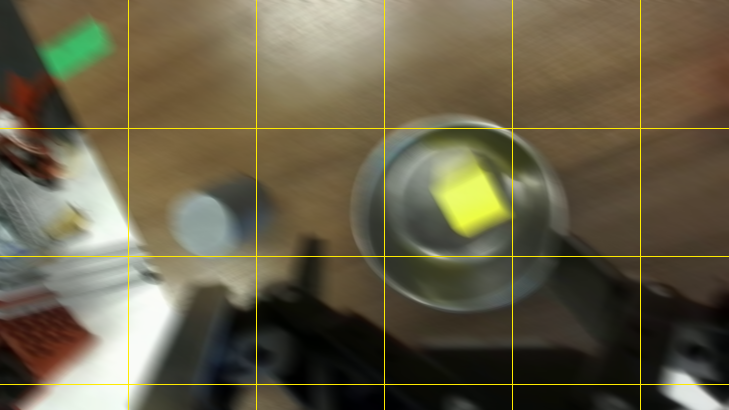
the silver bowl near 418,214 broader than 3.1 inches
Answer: yes
